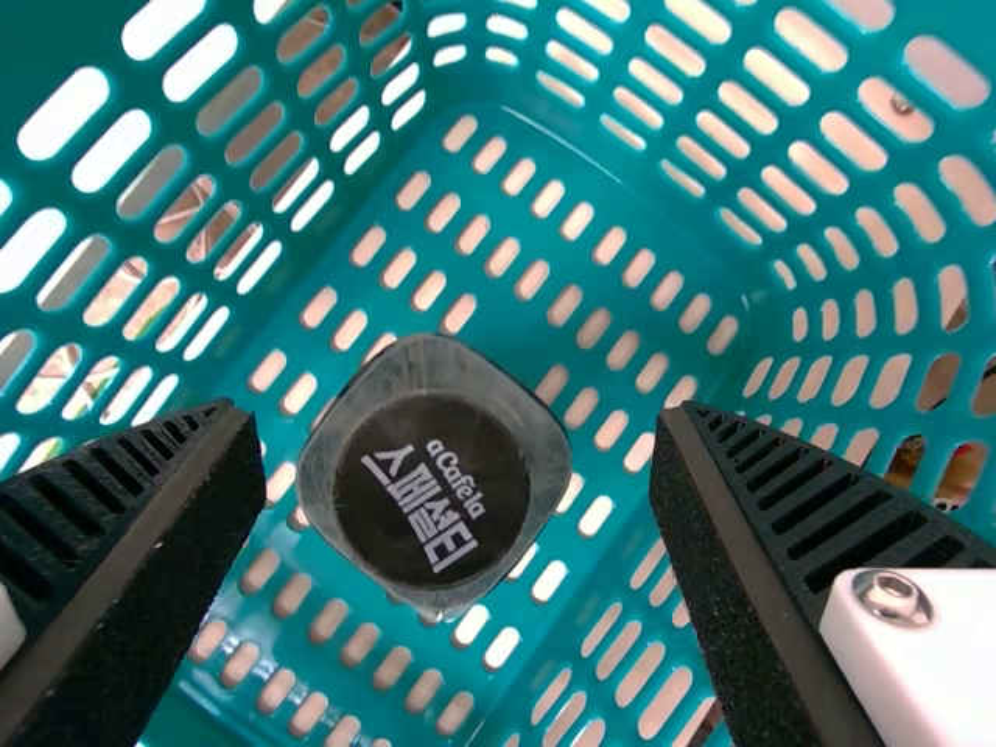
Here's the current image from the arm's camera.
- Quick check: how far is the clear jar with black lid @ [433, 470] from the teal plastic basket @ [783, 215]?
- ~8.0 in
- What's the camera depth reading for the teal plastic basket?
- ~9.9 in
